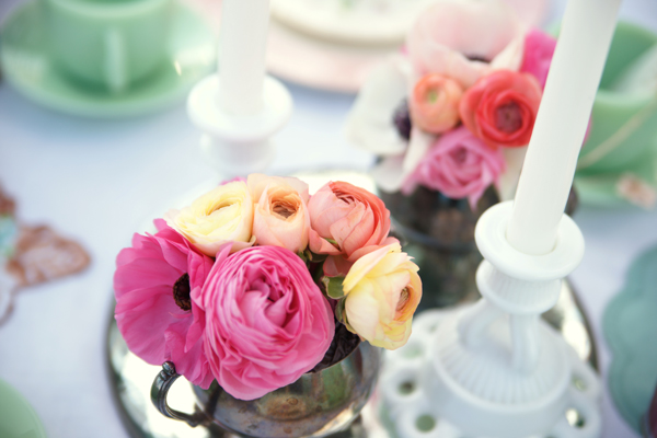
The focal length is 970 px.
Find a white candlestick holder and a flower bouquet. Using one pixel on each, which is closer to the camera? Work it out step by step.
White candlestick holder: pixel (238, 129), depth: about 51.2 cm
Flower bouquet: pixel (267, 297), depth: about 40.4 cm
Comparison: 40.4 < 51.2
Closer: flower bouquet
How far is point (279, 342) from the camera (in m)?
0.399
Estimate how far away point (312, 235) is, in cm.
42.5
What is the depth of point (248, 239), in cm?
42.8
